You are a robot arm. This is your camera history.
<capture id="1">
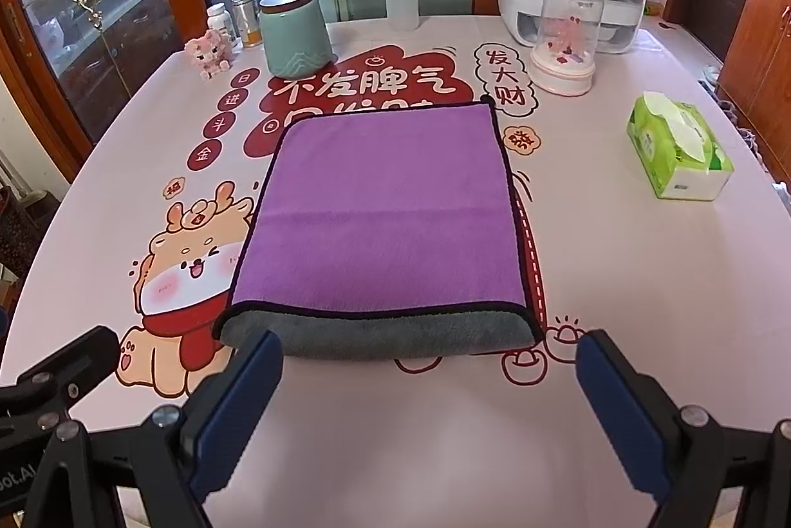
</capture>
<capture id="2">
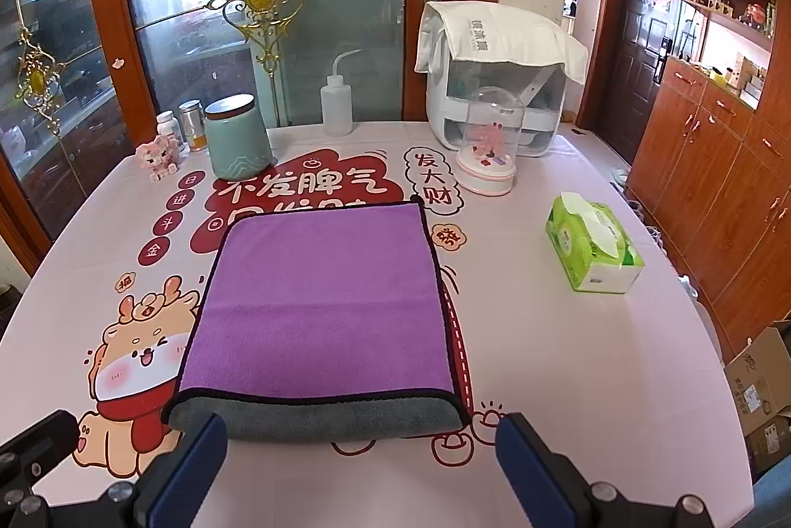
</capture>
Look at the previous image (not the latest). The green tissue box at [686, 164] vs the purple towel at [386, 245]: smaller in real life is the green tissue box.
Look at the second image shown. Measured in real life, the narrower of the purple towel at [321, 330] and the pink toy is the pink toy.
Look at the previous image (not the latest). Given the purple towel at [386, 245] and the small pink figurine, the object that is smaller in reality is the small pink figurine.
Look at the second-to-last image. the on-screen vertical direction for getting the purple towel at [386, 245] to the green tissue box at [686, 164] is up
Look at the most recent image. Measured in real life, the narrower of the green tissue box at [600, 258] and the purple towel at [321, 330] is the green tissue box.
